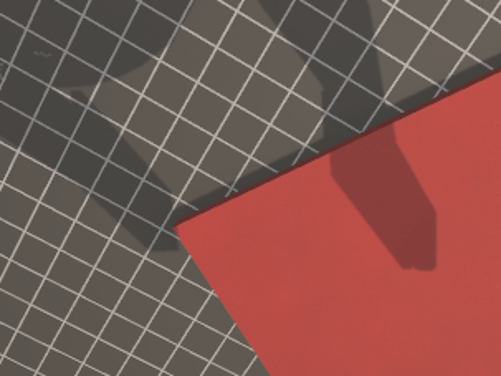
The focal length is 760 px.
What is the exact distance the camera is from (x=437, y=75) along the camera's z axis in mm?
145

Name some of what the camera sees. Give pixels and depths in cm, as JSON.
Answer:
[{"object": "tile", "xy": [483, 284], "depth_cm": 15.8}]

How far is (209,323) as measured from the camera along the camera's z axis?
0.176 m

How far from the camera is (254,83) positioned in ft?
0.498

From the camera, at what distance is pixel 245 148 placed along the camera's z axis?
15.8 centimetres
